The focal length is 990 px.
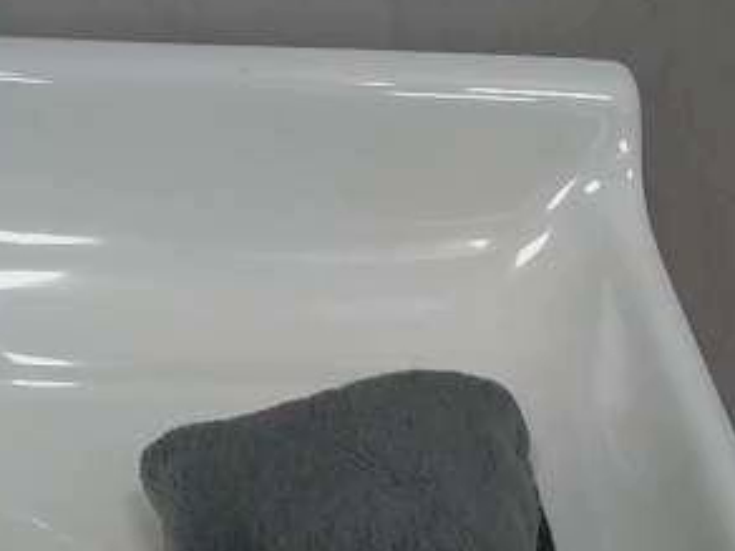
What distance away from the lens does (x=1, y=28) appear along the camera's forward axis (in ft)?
1.040

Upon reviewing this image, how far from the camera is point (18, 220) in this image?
1.023 ft

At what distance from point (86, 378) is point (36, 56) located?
0.098 m

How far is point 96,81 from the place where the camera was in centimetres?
30.4

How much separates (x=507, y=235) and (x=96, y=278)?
0.426 ft

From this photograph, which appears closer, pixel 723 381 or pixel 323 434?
pixel 323 434

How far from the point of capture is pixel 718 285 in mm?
404

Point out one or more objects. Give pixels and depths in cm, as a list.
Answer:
- towel [343,524]: 20.6 cm

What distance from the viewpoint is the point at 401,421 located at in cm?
22.5

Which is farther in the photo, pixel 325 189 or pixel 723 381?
pixel 723 381

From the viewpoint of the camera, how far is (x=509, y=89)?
0.314 meters

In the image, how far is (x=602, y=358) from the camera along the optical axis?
27.2 cm

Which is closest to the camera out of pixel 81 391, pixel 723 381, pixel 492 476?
pixel 492 476

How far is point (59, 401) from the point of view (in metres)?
0.287

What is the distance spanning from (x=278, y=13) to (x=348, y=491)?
17.1cm

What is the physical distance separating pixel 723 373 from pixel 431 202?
0.195m

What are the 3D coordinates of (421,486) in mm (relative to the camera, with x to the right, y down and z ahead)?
(12, 47, 212)

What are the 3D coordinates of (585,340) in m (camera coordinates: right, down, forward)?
(0.063, 0.019, 0.281)
